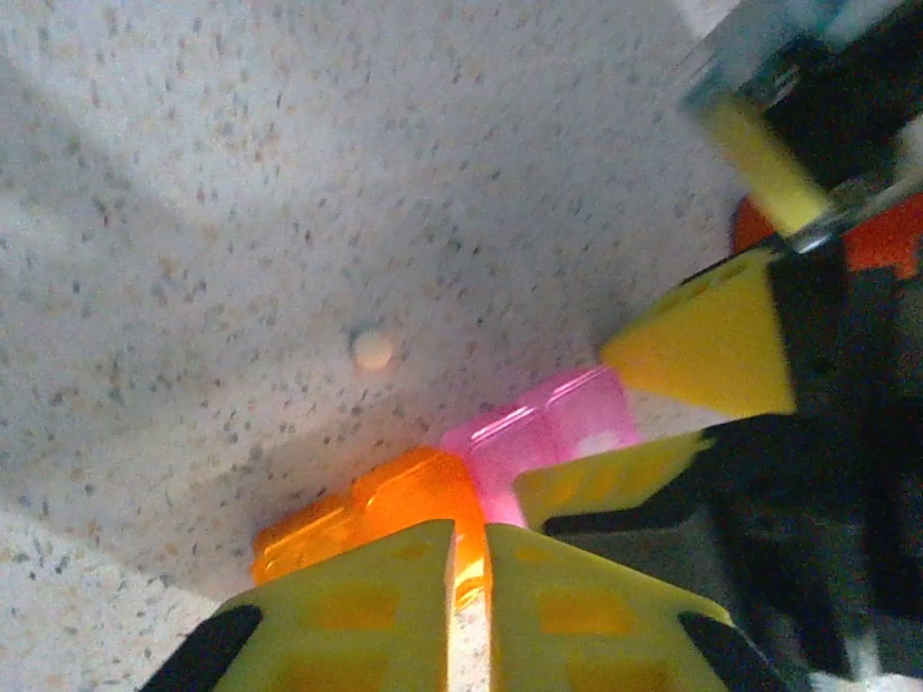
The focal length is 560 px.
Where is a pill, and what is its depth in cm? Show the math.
Pixel: (374, 349)
Opposite edges: (357, 365), (386, 336)
Size in the image = √((386 − 357)² + (365 − 336)²) = 41 px
Real size ≈ 1.2 cm
Depth = focal length × real size / size in the image = 560 × 1.2 / 41 = 16.4 cm
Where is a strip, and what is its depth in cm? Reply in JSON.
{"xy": [476, 469], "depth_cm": 15.1}
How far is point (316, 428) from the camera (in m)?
0.155
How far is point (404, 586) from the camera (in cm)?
6.6
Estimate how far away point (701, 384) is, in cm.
17.8
